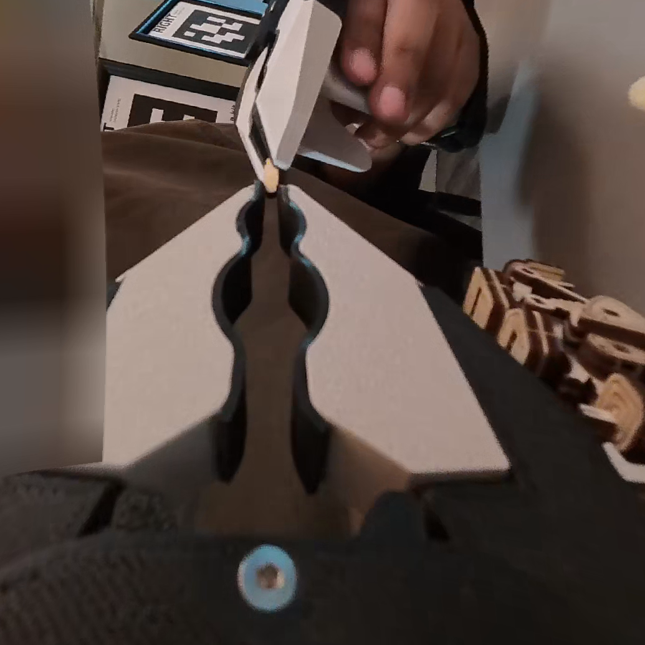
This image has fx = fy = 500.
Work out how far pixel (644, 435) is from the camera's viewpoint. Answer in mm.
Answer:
97
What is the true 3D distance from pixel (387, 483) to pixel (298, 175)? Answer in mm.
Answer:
341
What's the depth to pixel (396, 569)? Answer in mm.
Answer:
57
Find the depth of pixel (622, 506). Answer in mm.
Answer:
69
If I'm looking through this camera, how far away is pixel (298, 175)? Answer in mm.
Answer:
382
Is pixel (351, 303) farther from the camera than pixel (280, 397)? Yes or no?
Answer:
No.
